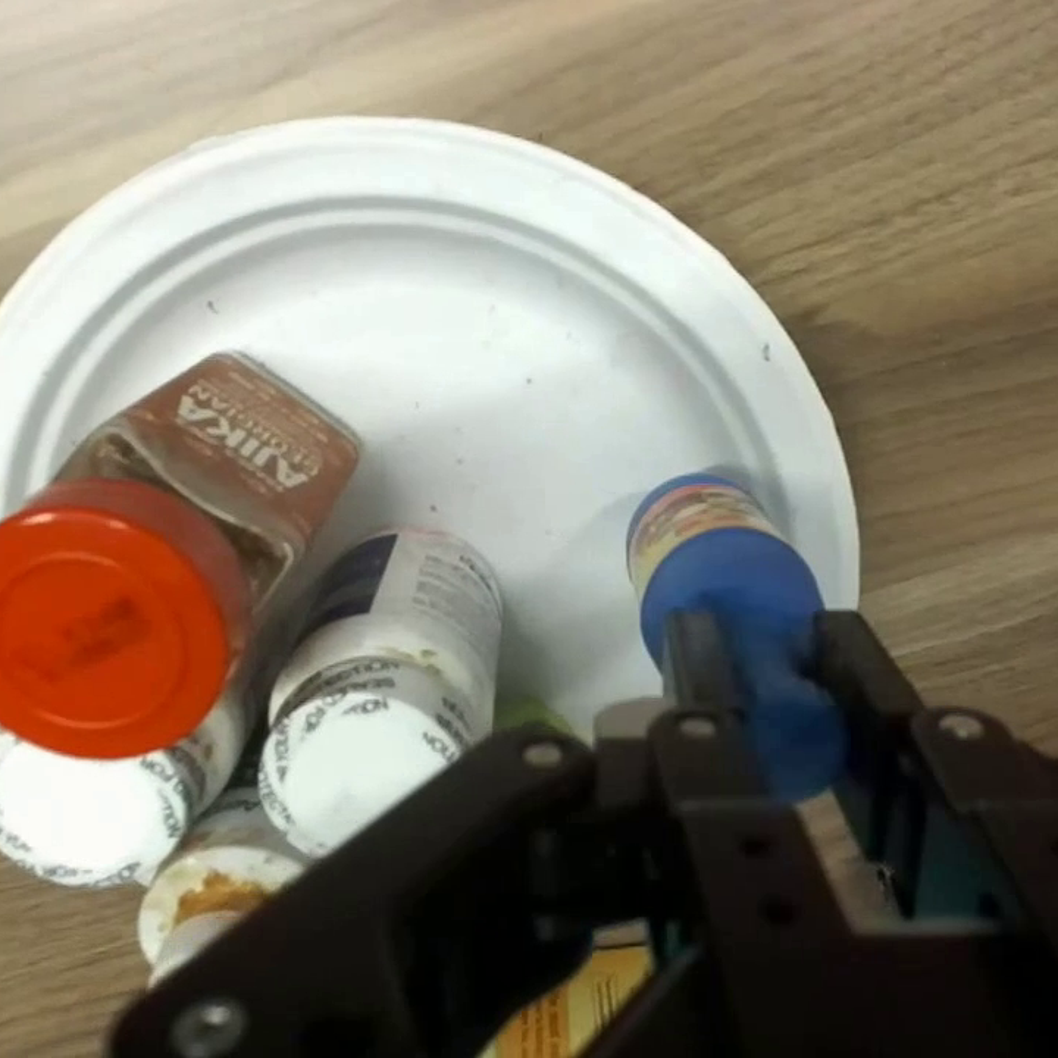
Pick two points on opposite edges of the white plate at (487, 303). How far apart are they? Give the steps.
Real span ≈ 19.5 cm
Edges: (2, 303), (852, 508)
Span in the image = √((852 - 2)² + (508 - 303)²) = 874 px
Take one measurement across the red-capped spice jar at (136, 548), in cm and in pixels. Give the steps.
Real span ≈ 3.8 cm
Edges: (45, 487), (253, 628)
Span in the image = √((253 - 45)² + (628 - 487)²) = 251 px
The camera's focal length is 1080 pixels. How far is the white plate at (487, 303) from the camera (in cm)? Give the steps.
Distance = focal length × real span / span in the image = 1080 × 19.5 / 874 = 24.1 cm
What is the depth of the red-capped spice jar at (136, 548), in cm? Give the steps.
Distance = focal length × real span / span in the image = 1080 × 3.8 / 251 = 16.4 cm
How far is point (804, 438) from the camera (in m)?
0.25
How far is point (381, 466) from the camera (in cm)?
26.8
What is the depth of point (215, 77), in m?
0.24
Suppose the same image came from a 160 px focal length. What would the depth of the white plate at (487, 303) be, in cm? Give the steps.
Distance = focal length × real span / span in the image = 160 × 19.5 / 874 = 3.6 cm
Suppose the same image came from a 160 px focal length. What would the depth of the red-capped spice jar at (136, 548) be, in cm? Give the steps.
Distance = focal length × real span / span in the image = 160 × 3.8 / 251 = 2.4 cm
